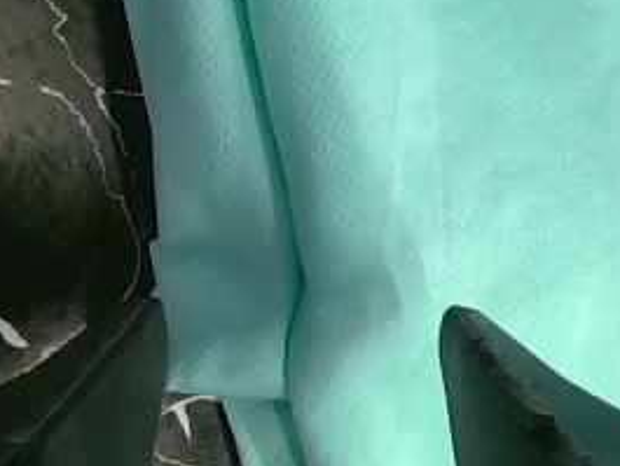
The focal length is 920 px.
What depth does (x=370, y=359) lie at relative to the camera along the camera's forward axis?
0.526 feet

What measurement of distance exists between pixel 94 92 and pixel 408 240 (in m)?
0.060

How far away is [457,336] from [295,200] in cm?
3.4

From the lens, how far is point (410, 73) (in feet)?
0.531

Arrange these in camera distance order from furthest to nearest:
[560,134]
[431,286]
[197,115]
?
[560,134] > [431,286] > [197,115]

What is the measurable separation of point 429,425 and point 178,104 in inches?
3.17

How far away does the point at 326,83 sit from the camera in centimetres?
14.3

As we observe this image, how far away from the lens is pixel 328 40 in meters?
0.142

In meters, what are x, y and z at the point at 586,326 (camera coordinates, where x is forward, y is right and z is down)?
(0.201, 0.061, 0.021)

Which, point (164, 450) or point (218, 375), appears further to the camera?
point (164, 450)

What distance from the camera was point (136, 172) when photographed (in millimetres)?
166

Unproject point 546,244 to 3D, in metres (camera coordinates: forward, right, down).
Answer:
(0.188, 0.049, 0.002)

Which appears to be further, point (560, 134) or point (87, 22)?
point (560, 134)

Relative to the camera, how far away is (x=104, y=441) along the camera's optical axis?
0.363 ft

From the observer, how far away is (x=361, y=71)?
14.6 centimetres

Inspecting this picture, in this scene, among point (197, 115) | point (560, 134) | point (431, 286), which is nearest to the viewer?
point (197, 115)

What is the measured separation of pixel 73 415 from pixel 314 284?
0.062 meters

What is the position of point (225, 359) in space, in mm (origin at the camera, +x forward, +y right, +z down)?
(158, -15, 22)

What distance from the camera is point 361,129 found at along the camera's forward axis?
0.482 feet

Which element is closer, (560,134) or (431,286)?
(431,286)

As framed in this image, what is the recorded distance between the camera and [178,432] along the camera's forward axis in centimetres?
18.1

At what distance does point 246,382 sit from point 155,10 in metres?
0.065

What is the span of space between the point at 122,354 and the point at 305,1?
0.060 meters
